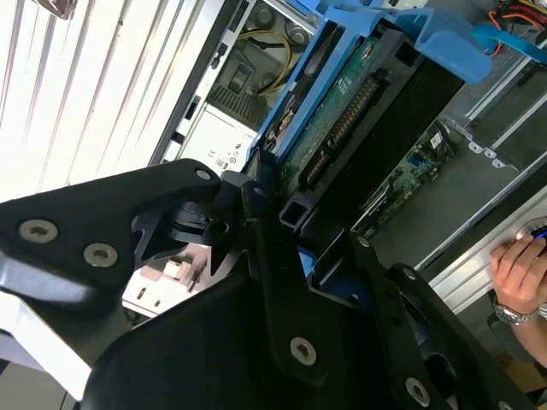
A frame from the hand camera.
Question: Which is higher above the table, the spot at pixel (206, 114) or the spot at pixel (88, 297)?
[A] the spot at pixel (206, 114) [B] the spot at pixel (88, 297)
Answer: B

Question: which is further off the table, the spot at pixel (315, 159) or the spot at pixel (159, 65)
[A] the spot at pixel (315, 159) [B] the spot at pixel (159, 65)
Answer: A

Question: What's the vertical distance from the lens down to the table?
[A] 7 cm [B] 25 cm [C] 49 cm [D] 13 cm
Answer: C

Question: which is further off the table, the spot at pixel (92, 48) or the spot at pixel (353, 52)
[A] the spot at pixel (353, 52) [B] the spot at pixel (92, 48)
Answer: A

